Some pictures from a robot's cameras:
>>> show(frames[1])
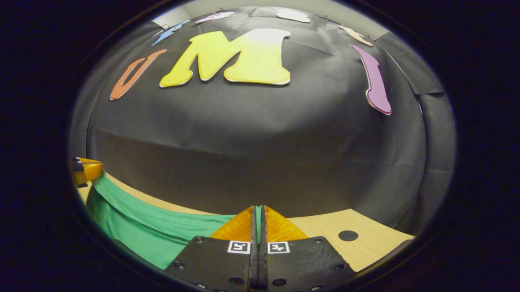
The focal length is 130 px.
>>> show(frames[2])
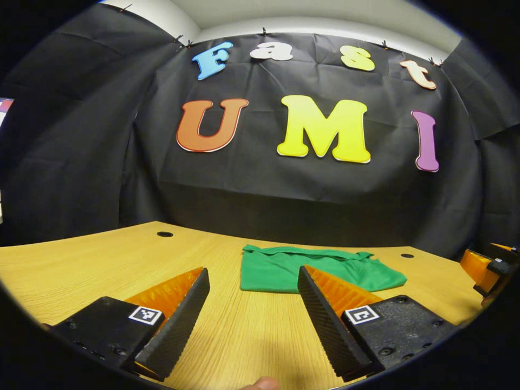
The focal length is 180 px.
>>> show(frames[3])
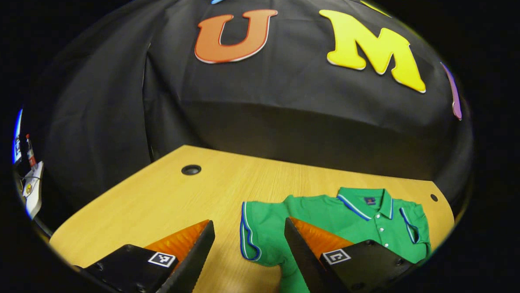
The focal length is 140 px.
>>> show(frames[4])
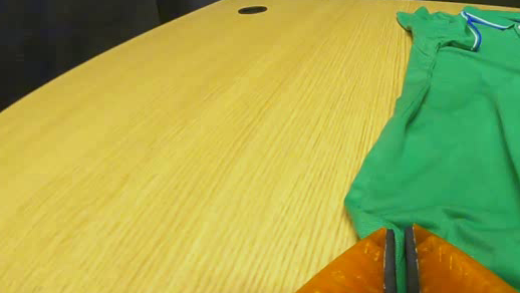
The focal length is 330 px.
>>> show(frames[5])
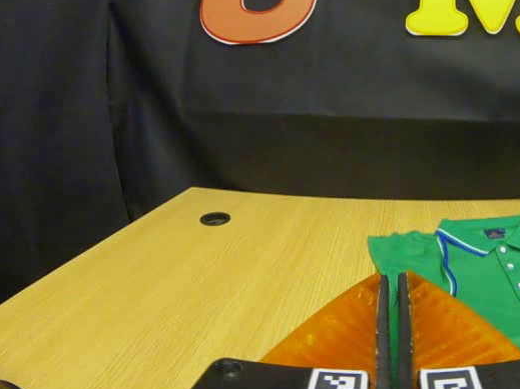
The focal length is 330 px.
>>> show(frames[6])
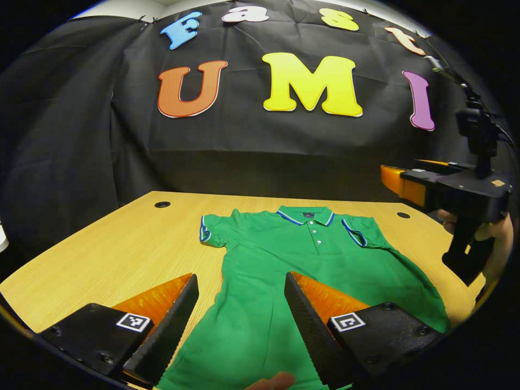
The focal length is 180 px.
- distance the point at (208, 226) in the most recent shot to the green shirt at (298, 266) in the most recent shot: 8.7 inches.
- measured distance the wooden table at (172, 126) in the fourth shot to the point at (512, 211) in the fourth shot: 9.6 inches.
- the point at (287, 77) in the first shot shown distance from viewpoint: 9.2 inches.
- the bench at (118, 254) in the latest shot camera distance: 9.5 inches.
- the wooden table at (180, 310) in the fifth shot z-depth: 13.9 inches.
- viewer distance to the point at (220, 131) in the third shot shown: 16.2 inches.
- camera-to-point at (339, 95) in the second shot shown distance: 24.1 inches.
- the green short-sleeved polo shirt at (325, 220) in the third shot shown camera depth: 7.2 inches.
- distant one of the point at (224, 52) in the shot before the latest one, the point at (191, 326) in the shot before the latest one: The point at (224, 52) in the shot before the latest one.
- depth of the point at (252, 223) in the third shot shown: 7.1 inches.
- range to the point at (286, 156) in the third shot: 15.2 inches.
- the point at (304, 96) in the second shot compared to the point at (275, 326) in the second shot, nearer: The point at (275, 326) in the second shot.
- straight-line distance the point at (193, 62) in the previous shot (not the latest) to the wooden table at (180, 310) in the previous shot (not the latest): 20.6 inches.
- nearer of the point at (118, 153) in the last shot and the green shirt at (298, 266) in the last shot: The green shirt at (298, 266) in the last shot.
